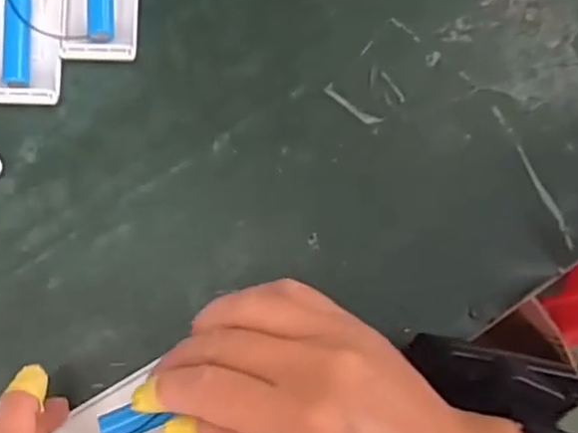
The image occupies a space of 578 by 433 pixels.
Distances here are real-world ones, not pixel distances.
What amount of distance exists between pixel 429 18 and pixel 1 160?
239 mm

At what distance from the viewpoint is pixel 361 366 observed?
0.779 feet

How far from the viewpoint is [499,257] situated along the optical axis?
356 millimetres

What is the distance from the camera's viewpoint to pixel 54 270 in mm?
311

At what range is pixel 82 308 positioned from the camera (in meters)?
0.309

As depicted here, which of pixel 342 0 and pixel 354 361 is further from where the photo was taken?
pixel 342 0

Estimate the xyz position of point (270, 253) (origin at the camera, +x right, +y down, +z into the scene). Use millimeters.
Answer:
(-11, 19, 333)

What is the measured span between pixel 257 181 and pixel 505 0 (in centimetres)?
16.7

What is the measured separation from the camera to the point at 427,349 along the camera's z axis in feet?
1.022

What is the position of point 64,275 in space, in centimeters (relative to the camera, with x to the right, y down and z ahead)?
(-11.3, 2.9, 31.2)

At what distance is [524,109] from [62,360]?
0.271 metres

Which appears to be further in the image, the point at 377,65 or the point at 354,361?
the point at 377,65

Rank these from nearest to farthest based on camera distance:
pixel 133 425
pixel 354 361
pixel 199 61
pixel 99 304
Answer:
pixel 354 361, pixel 133 425, pixel 99 304, pixel 199 61

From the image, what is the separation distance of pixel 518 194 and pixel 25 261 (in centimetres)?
25.6

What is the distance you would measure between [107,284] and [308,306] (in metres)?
0.114

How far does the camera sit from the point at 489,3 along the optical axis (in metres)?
0.387

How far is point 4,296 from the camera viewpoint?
11.86 inches

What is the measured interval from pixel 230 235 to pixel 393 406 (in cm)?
12.8

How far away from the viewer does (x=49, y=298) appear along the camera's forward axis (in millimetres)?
307

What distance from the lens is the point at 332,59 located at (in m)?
0.366

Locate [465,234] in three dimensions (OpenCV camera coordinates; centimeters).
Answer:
(8.8, 1.1, 35.8)

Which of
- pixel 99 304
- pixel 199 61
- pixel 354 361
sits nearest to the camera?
pixel 354 361
